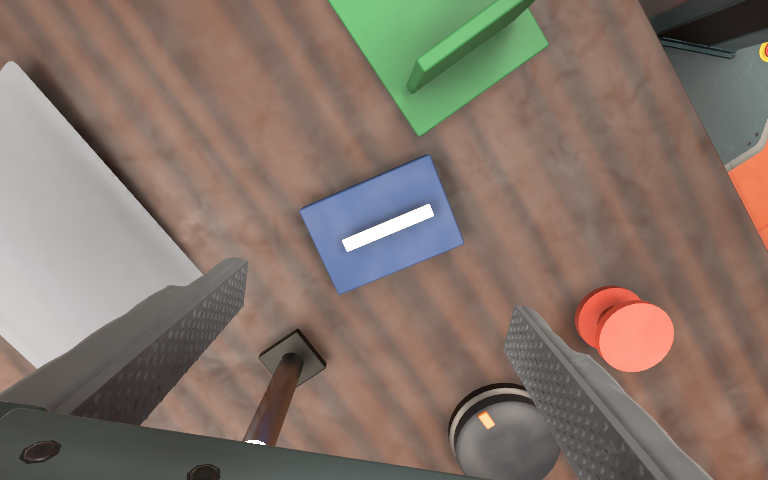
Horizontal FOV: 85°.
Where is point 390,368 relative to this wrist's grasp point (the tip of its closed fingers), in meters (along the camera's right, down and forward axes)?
(0.009, 0.104, 0.241)

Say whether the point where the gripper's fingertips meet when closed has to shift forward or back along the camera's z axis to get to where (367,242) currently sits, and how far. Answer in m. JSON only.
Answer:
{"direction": "forward", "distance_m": 0.174}

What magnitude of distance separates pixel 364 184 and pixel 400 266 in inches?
3.30

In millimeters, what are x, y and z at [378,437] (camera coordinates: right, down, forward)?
(-6, 217, 464)

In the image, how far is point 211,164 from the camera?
40.0 cm

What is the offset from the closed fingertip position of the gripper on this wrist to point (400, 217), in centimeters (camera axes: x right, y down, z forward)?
(1.7, -5.2, 16.9)

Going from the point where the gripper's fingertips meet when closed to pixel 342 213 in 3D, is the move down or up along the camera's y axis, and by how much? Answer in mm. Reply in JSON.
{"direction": "up", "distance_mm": 56}

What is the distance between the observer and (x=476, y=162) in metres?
0.401

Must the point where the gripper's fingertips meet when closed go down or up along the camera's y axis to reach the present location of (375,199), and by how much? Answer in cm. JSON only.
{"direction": "up", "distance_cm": 6.9}

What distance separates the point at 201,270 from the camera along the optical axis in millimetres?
422

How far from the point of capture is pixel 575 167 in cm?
40.2

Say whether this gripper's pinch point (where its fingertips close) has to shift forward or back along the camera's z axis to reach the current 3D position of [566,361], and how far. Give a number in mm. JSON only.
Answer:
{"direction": "back", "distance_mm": 53}

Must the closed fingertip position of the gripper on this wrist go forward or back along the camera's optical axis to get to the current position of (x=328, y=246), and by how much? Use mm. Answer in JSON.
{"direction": "forward", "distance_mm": 189}

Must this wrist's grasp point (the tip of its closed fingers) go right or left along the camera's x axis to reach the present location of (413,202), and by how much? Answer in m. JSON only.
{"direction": "right", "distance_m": 0.029}

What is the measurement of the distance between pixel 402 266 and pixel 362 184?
0.085 meters

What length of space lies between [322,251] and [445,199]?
12.4 centimetres

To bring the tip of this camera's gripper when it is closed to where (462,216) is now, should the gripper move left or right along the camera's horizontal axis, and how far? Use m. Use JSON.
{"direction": "right", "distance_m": 0.079}

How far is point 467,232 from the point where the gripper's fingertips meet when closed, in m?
0.229

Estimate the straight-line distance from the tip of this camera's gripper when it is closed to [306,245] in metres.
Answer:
0.225

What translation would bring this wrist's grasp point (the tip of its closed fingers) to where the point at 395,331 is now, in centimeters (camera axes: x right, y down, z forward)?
(1.4, 6.3, 23.2)
